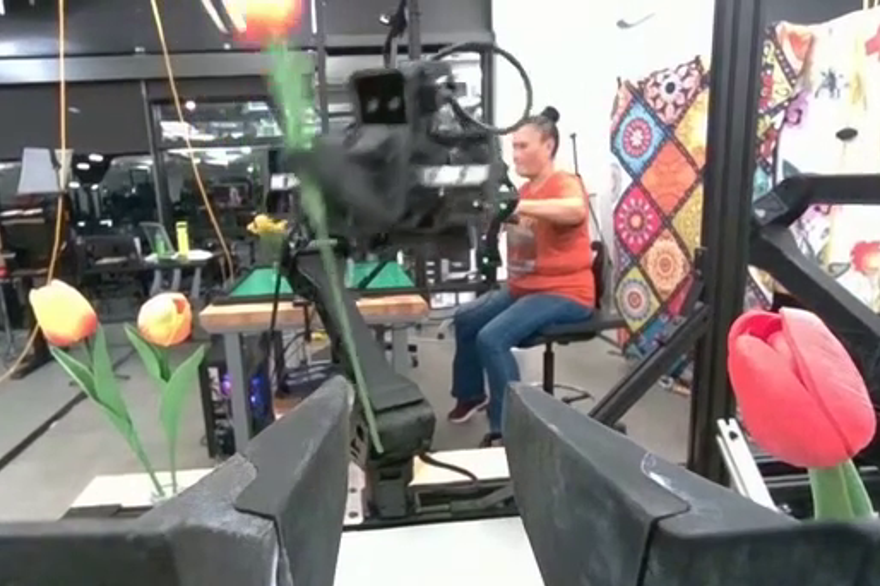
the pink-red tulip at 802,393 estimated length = 46 mm
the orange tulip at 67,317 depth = 384 mm
